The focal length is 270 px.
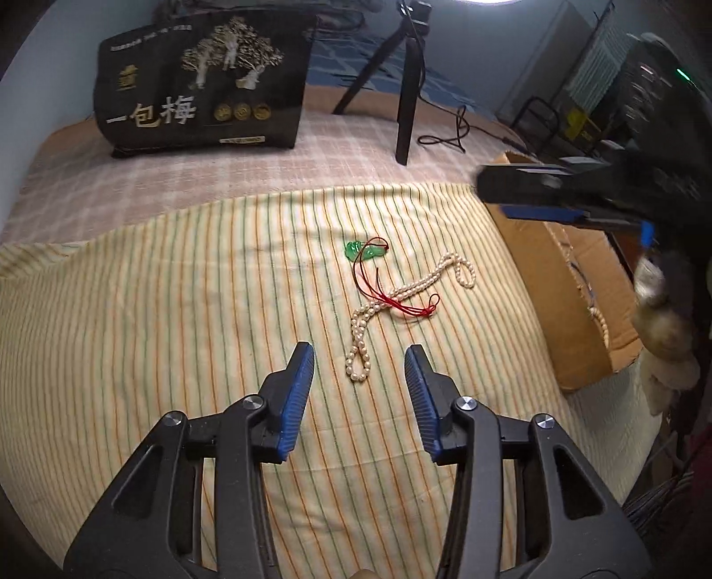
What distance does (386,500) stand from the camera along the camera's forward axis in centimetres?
12.2

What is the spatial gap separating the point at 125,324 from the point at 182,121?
191mm

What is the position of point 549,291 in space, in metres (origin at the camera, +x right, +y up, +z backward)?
(0.173, -0.009, -0.202)

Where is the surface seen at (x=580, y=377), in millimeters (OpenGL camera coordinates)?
(192, -83, -166)

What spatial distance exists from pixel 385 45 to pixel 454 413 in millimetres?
344

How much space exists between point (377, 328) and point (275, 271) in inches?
3.06

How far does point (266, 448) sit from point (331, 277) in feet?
0.449

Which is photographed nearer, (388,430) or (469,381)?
(388,430)

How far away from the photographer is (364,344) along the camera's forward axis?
6.62 inches

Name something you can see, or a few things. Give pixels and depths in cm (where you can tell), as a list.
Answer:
- green pendant (362, 250): 20.6 cm
- black tripod (407, 84): 24.3 cm
- white pearl necklace (402, 297)
- striped yellow cloth (178, 289): 15.3 cm
- cardboard box (565, 294): 18.2 cm
- red cord (378, 291)

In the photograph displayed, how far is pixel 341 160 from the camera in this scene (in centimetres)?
26.2

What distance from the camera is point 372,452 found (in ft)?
0.447

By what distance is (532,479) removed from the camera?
0.146 feet

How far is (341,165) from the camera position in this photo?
10.06 inches

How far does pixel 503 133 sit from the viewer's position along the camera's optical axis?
48.7 centimetres

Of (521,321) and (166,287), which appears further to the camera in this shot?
(521,321)

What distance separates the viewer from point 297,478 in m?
0.119

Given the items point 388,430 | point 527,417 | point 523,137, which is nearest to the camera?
point 388,430
